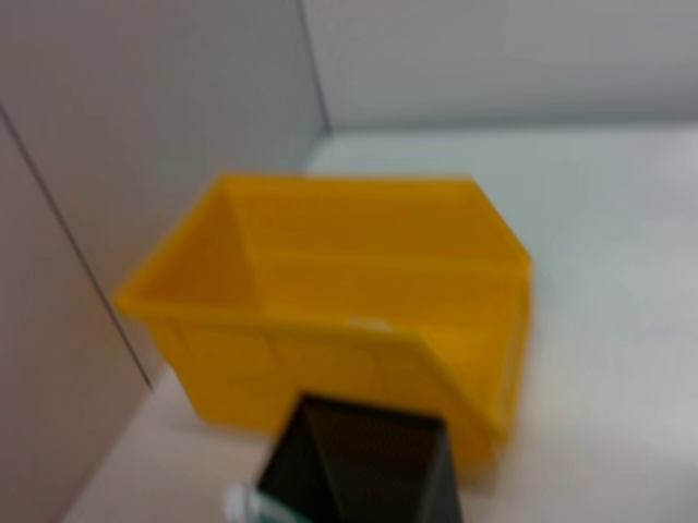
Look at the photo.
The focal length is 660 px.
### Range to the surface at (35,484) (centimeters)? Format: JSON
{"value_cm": 40}

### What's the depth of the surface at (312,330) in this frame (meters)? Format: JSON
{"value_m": 0.34}

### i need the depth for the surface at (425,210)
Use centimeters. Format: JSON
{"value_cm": 43}

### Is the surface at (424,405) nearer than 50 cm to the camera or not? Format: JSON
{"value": true}

